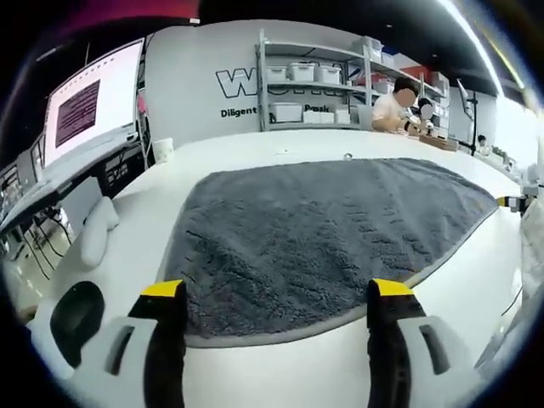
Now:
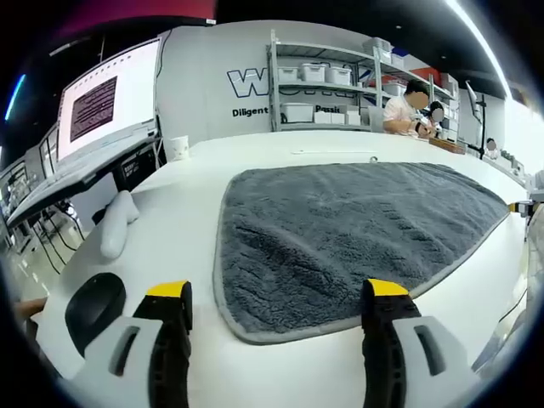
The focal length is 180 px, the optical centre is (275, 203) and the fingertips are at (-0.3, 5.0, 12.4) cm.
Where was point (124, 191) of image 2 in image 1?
[105, 197]
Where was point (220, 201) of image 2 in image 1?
[182, 205]
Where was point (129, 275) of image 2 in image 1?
[107, 284]
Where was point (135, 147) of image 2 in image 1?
[114, 152]
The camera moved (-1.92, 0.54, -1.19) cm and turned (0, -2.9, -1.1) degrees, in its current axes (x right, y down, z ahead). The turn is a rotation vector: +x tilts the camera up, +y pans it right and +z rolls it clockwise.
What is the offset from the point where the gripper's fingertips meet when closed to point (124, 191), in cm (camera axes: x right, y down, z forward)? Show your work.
In image 1: (105, 197)
Lens distortion: too large to triangulate
Depth by eye ≈ 21.6 cm
Right of the camera ≈ -24.5 cm
Down from the camera ≈ -1.9 cm
From the fingertips = (right, down, depth) − fingertips = (-24.5, -1.9, 21.6) − (-0.3, 5.0, 12.4) = (-24.2, -6.9, 9.2) cm
If I closed now, would that point be between the fingertips? no
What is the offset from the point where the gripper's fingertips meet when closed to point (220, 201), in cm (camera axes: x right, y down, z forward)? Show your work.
In image 1: (182, 205)
Lens distortion: too large to triangulate
Depth by eye ≈ 26.9 cm
Right of the camera ≈ -8.4 cm
Down from the camera ≈ -0.2 cm
From the fingertips = (right, down, depth) − fingertips = (-8.4, -0.2, 26.9) − (-0.3, 5.0, 12.4) = (-8.1, -5.2, 14.5) cm
If I closed now, would that point be between the fingertips? no
